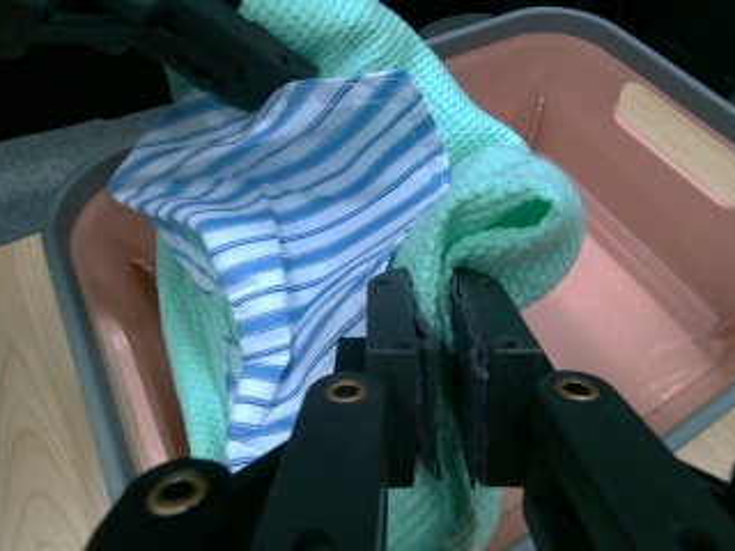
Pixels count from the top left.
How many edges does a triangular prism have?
A triangular prism has nine edges.
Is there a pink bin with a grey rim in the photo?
Yes, there is.
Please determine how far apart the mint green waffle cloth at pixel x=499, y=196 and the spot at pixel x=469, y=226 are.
It comes to 0.9cm.
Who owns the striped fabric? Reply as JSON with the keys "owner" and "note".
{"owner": null, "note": "The photo can't show who owns it."}
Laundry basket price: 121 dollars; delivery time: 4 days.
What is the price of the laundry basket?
121 dollars
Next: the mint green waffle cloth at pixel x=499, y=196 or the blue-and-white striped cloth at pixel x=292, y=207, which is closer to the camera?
The nearer one is the mint green waffle cloth.
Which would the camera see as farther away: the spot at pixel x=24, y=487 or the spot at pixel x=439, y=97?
Farther: the spot at pixel x=24, y=487
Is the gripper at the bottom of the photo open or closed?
The gripper is mostly closed, with its jaws pinching some green fabric.
